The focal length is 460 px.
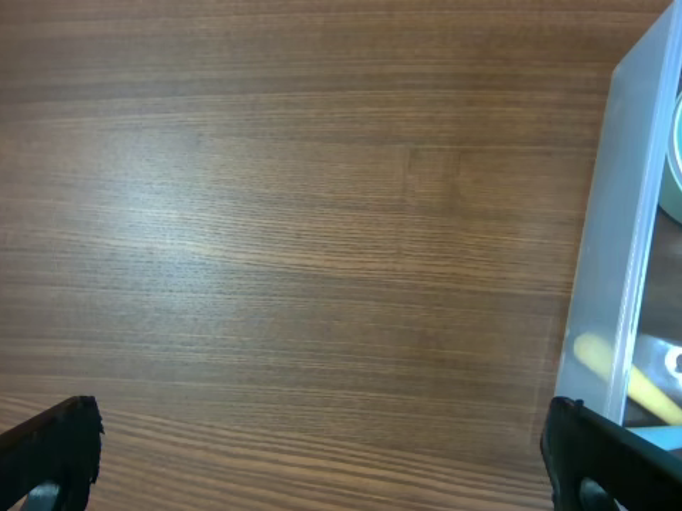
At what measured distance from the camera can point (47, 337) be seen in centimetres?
35.3

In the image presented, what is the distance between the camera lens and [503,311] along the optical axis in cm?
33.8

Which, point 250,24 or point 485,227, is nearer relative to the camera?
point 485,227

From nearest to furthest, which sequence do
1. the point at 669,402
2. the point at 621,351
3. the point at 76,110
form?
the point at 621,351 → the point at 669,402 → the point at 76,110

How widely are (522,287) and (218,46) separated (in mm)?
305

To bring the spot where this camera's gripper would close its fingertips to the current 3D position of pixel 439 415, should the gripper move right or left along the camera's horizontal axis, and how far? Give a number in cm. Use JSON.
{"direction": "right", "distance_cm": 7.5}

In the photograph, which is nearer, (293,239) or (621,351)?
(621,351)

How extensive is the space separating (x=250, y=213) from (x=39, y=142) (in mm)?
191

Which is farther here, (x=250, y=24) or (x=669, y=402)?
(x=250, y=24)

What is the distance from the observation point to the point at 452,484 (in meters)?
0.326

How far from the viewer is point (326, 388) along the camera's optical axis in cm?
33.8

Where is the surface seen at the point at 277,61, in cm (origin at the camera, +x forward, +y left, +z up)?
(36.9, 5.1, 15.6)

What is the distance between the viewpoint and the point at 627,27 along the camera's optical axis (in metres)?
0.357

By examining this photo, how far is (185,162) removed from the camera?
14.30 inches

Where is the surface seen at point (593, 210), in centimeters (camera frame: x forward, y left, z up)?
(32.9, -17.7, 3.2)

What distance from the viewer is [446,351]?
33.6cm

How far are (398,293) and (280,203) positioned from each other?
113mm

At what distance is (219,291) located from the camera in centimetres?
35.0

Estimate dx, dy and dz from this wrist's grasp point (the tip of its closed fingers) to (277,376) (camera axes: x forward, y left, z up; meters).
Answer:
(0.245, 0.043, -0.056)

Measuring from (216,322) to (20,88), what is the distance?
26.4cm

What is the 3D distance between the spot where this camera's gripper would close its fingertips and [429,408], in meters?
0.258

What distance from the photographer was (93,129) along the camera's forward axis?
0.371 meters

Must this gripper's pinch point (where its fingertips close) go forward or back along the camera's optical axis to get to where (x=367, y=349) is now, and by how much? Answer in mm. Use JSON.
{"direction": "forward", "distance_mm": 244}

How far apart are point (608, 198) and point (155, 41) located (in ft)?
1.193

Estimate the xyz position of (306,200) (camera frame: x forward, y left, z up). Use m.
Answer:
(0.354, 0.027, 0.042)

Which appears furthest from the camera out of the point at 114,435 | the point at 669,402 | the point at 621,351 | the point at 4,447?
the point at 114,435

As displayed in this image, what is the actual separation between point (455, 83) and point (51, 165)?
0.331m
